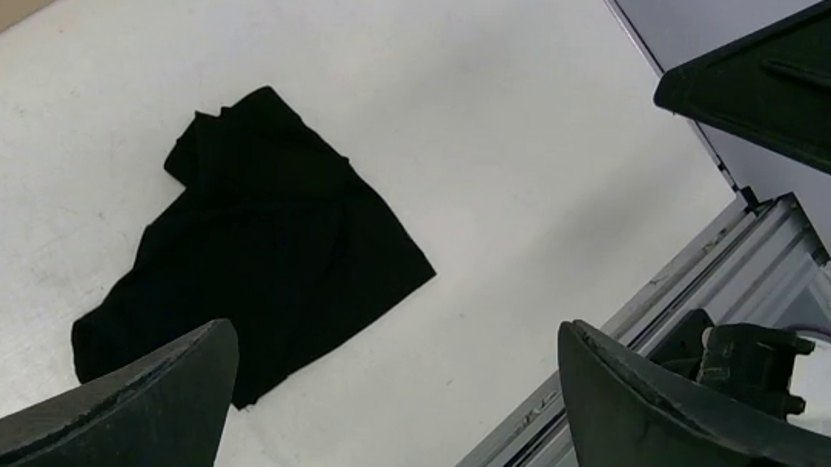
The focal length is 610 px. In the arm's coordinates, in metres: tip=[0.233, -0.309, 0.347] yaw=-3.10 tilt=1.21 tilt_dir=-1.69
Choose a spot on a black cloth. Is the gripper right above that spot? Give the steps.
Black cloth: at (277, 243)
Spot straight below the gripper: (242, 401)
Offset right in the picture ≈ 0.013 m
Offset up in the picture ≈ 0.117 m
Picture right, in the arm's axes = (cos(yaw), sin(yaw)) = (cos(-3.10), sin(-3.10)) = (-0.999, -0.042)
Picture up, in the arm's axes = (-sin(yaw), cos(yaw)) = (0.042, -0.999)
Move = offset right * picture right + offset up * picture up = 0.013 * (-0.999, -0.042) + 0.117 * (0.042, -0.999) = (-0.008, -0.117) m
Goal = tip + move = (0.233, -0.309) + (-0.008, -0.117) = (0.225, -0.426) m
Length of the move = sqrt((-0.008)^2 + (-0.117)^2) = 0.117 m
Lined up (within 0.02 m)? 0.117 >= 0.02, so no
